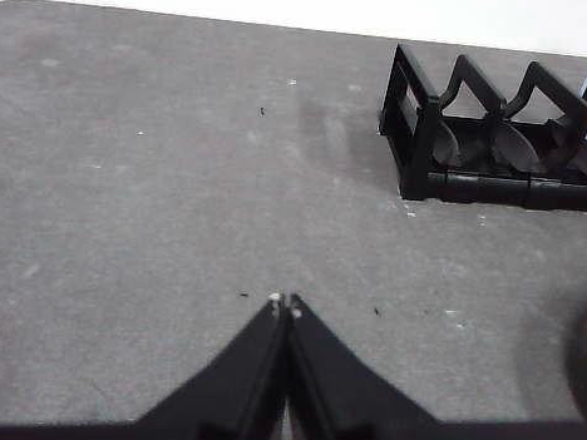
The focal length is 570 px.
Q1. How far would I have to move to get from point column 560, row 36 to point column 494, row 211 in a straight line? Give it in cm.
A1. about 48.9 centimetres

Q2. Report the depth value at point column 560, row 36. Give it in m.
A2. about 0.778 metres

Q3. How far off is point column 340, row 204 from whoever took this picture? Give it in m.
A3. about 0.398 metres

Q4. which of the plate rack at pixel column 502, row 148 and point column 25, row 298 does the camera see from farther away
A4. the plate rack at pixel column 502, row 148

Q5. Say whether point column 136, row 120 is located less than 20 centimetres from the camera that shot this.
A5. no

